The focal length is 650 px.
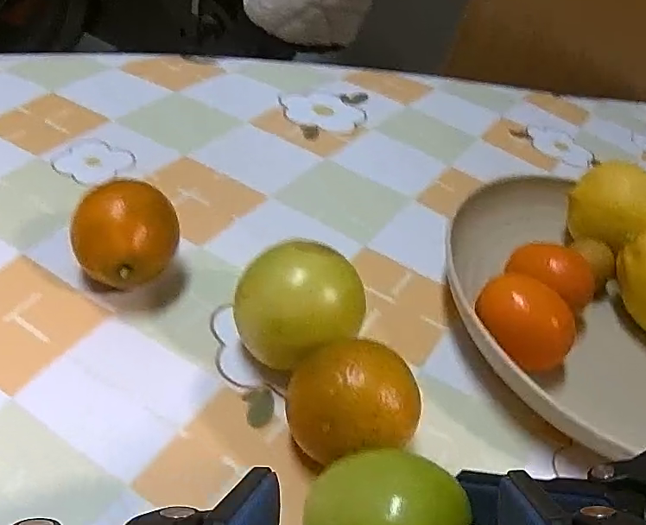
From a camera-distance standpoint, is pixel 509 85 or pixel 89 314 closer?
pixel 89 314

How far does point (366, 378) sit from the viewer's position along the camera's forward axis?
0.19 meters

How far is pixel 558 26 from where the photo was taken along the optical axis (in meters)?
0.63

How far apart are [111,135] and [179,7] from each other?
0.76 metres

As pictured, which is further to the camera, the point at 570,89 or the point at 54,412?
the point at 570,89

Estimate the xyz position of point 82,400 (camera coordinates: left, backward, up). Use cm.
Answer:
(8.4, -21.0, -4.6)

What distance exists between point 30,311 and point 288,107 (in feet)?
0.73

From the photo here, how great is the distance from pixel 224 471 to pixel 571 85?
617mm

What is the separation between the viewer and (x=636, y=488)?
15.3cm

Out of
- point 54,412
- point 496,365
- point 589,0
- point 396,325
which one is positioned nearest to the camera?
point 54,412

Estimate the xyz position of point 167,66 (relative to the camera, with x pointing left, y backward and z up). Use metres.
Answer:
(0.107, -0.418, 0.134)

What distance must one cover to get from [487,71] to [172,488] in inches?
24.07

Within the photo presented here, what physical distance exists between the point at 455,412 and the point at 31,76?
329mm

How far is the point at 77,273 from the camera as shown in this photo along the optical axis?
0.26m

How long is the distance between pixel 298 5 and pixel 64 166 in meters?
0.55

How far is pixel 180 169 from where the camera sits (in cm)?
32.6

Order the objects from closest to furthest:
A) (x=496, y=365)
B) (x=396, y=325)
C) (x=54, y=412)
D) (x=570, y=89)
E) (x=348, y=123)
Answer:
(x=54, y=412) → (x=496, y=365) → (x=396, y=325) → (x=348, y=123) → (x=570, y=89)

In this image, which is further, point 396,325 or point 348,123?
point 348,123

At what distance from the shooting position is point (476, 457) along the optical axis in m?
0.23

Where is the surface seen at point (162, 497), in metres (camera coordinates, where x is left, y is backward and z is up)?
(0.052, -0.190, -0.072)

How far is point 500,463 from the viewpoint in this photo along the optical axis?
0.741 ft

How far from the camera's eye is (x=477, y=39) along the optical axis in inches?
26.05

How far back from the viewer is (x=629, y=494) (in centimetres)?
15.3
